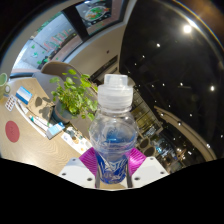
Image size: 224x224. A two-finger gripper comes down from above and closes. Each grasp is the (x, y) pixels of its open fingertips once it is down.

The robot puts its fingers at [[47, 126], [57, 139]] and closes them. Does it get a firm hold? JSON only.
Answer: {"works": true}

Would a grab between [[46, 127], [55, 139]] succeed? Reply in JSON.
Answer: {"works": true}

